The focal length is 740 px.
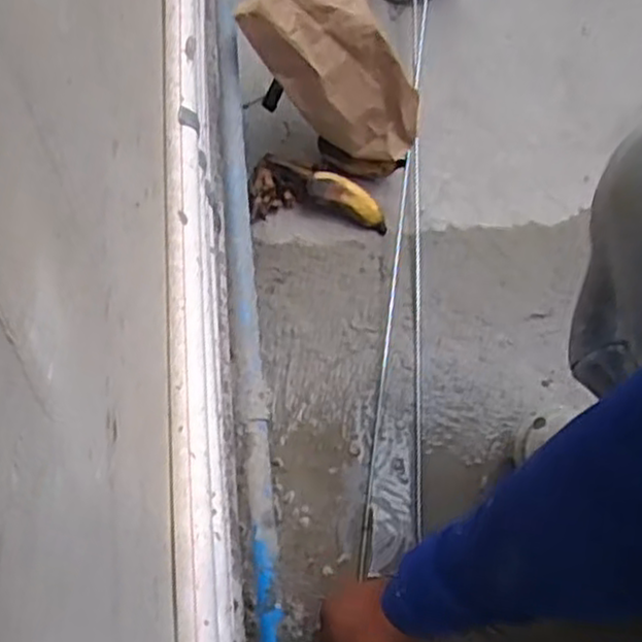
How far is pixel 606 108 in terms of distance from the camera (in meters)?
0.929

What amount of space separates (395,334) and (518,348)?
132mm

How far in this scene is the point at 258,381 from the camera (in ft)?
2.050

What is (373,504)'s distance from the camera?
735 millimetres

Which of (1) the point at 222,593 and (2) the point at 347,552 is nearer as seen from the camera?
(1) the point at 222,593

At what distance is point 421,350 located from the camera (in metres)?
0.799

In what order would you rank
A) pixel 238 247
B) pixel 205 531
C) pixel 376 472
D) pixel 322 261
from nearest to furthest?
pixel 205 531
pixel 238 247
pixel 376 472
pixel 322 261

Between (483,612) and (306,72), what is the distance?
0.496 meters

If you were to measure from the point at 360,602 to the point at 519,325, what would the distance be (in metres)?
0.374

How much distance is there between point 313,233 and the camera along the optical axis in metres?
0.852

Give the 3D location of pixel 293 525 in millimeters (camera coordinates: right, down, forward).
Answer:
(-29, 206, 727)

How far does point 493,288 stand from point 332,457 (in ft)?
0.864

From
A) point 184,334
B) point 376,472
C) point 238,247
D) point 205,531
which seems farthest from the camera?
point 376,472

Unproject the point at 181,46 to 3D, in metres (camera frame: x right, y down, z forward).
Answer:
(-0.112, -0.214, 0.603)

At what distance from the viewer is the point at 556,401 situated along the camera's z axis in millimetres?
774

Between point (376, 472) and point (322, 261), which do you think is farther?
point (322, 261)

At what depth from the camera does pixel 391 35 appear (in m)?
0.974

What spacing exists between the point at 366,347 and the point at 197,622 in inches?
16.11

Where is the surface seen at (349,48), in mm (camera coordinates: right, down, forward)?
(25, -254, 730)

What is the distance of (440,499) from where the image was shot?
74.9 centimetres

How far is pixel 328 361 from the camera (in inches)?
31.08

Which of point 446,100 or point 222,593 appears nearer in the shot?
point 222,593

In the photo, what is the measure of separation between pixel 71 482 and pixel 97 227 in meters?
0.131
